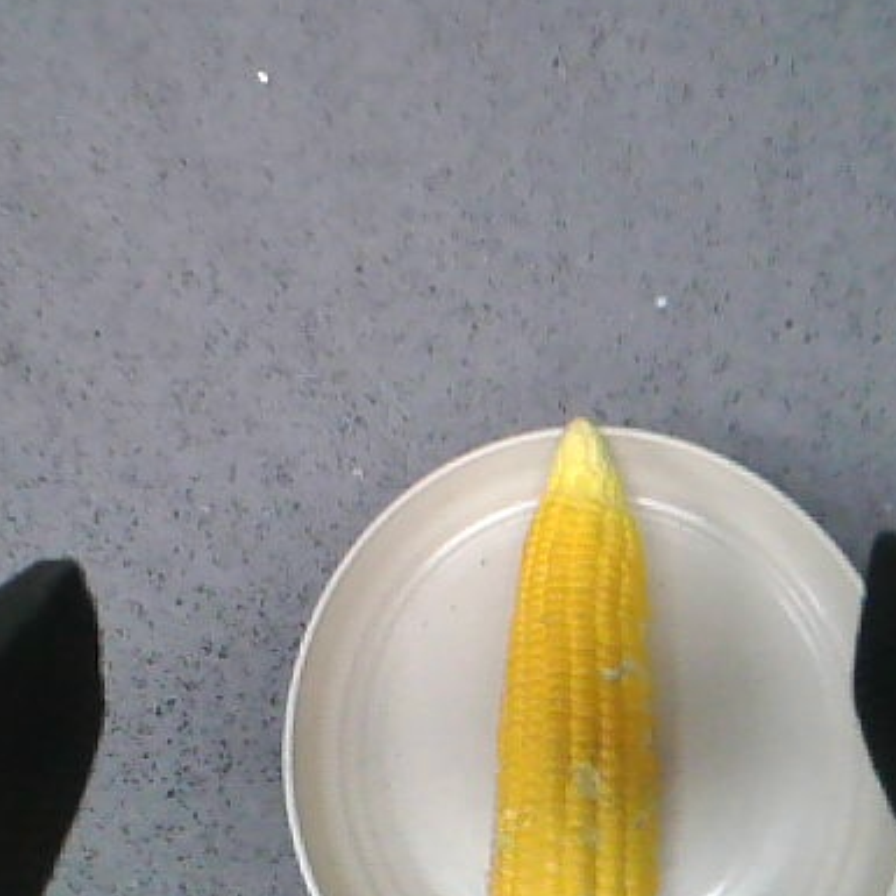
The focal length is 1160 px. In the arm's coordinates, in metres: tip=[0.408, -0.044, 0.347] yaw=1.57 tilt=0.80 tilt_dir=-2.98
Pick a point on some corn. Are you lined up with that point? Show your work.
Corn: at (578, 766)
Where the gripper would land if lowered vertically: (590, 761)
Offset right in the image ≈ -0.003 m
Offset up in the image ≈ -0.002 m
Image right, in the arm's axes = (cos(yaw), sin(yaw)) = (cos(1.57), sin(1.57)) = (0.001, 1.000)
Image up, in the arm's axes = (-sin(yaw), cos(yaw)) = (-1.000, 0.001)
Move = offset right × image right + offset up × image up = -0.003 × (0.001, 1.000) + (-0.002) × (-1.000, 0.001) = (0.002, -0.003) m
Target = tip + move = (0.408, -0.044) + (0.002, -0.003) = (0.410, -0.047) m
Length of the move = √(0.002² + (-0.003)²) = 0.004 m
Lined up (within 0.02 m)? 0.004 < 0.02, so yes
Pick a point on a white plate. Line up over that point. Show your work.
White plate: at (785, 848)
Where the gripper would land if lowered vertically: (590, 761)
Offset right in the image ≈ 0.055 m
Offset up in the image ≈ -0.022 m
Image right, in the arm's axes = (cos(yaw), sin(yaw)) = (cos(1.57), sin(1.57)) = (0.001, 1.000)
Image up, in the arm's axes = (-sin(yaw), cos(yaw)) = (-1.000, 0.001)
Move = offset right × image right + offset up × image up = 0.055 × (0.001, 1.000) + (-0.022) × (-1.000, 0.001) = (0.022, 0.055) m
Target = tip + move = (0.408, -0.044) + (0.022, 0.055) = (0.430, 0.011) m
Length of the move = √(0.022² + 0.055²) = 0.059 m
Lined up before the move (within 0.02 m)? 0.059 ≥ 0.02, so no
